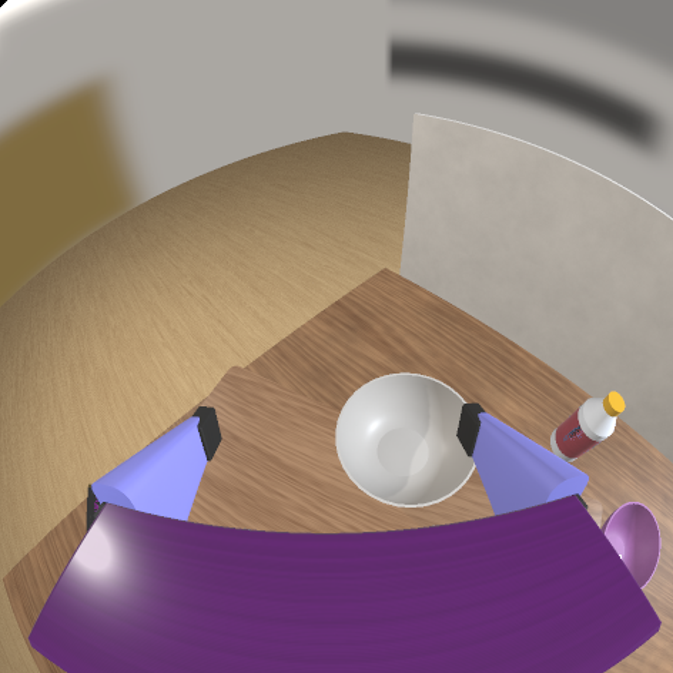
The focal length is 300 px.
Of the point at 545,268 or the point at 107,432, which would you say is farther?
the point at 107,432

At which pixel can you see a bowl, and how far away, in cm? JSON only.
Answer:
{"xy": [404, 441], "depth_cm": 37.7}

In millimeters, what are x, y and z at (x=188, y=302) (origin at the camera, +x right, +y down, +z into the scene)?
(-935, -219, 1772)

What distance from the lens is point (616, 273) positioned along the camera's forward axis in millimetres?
325

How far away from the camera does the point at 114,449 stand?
1.13 m

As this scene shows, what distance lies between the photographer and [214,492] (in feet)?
1.12

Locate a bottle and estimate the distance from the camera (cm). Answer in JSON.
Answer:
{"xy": [586, 427], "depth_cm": 27.7}

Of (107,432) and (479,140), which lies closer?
(479,140)

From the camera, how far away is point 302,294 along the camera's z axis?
1743 millimetres

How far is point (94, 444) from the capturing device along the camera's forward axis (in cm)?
113.9

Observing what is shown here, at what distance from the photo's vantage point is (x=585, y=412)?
0.28 m

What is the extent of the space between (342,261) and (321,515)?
69.51 inches

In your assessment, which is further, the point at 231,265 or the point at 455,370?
the point at 231,265

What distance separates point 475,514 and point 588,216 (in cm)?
45.4

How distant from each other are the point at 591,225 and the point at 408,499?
46.8 centimetres

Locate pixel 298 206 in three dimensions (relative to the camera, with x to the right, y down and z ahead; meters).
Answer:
(-0.348, -1.183, 2.580)

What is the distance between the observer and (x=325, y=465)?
1.198ft

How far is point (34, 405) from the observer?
4.211 ft

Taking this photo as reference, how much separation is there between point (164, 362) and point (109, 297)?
1.08 meters
